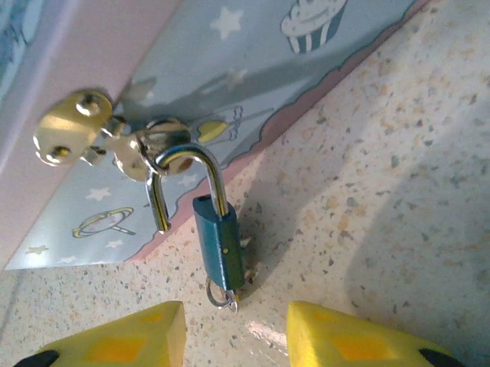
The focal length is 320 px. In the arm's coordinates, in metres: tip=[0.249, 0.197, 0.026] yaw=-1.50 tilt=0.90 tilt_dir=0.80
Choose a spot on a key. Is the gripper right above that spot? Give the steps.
Key: pixel (231, 292)
Spot straight below the gripper: (270, 308)
Gap right in the picture ~ -0.013 m
Gap up in the picture ~ 0.005 m
Picture right, in the arm's axes = (cos(yaw), sin(yaw)) = (cos(-1.50), sin(-1.50)) = (0.071, -0.997)
Picture up, in the arm's axes = (-sin(yaw), cos(yaw)) = (0.997, 0.071)
Move = gap right * picture right + gap up * picture up = -0.013 * (0.071, -0.997) + 0.005 * (0.997, 0.071) = (0.004, 0.013) m
New position = tip + move = (0.249, 0.197) + (0.004, 0.013) = (0.253, 0.210) m
Distance to move = sqrt(0.004**2 + 0.013**2) = 0.014 m
Lined up (within 0.02 m)? 0.014 < 0.02, so yes
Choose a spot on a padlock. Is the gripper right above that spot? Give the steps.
Padlock: pixel (220, 239)
Spot straight below the gripper: (270, 308)
Gap right in the picture ~ -0.004 m
Gap up in the picture ~ 0.022 m
Picture right, in the arm's axes = (cos(yaw), sin(yaw)) = (cos(-1.50), sin(-1.50)) = (0.071, -0.997)
Picture up, in the arm's axes = (-sin(yaw), cos(yaw)) = (0.997, 0.071)
Move = gap right * picture right + gap up * picture up = -0.004 * (0.071, -0.997) + 0.022 * (0.997, 0.071) = (0.022, 0.006) m
New position = tip + move = (0.249, 0.197) + (0.022, 0.006) = (0.271, 0.203) m
Distance to move = sqrt(0.022**2 + 0.006**2) = 0.023 m
Lined up (within 0.02 m)? 0.023 >= 0.02, so no
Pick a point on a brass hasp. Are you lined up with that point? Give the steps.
Brass hasp: pixel (76, 130)
Spot straight below the gripper: (270, 308)
Gap right in the picture ~ -0.005 m
Gap up in the picture ~ 0.045 m
Picture right, in the arm's axes = (cos(yaw), sin(yaw)) = (cos(-1.50), sin(-1.50)) = (0.071, -0.997)
Picture up, in the arm's axes = (-sin(yaw), cos(yaw)) = (0.997, 0.071)
Move = gap right * picture right + gap up * picture up = -0.005 * (0.071, -0.997) + 0.045 * (0.997, 0.071) = (0.045, 0.008) m
New position = tip + move = (0.249, 0.197) + (0.045, 0.008) = (0.294, 0.205) m
Distance to move = sqrt(0.045**2 + 0.008**2) = 0.046 m
Lined up (within 0.02 m)? 0.046 >= 0.02, so no
